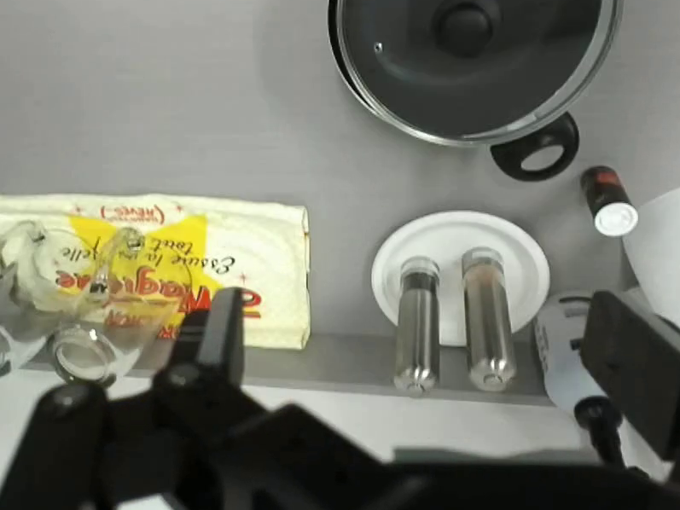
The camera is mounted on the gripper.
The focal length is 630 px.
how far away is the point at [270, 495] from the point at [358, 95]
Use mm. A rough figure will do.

592 mm.

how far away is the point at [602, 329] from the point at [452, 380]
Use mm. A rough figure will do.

784 mm.

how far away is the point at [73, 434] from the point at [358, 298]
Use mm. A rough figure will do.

833 mm.

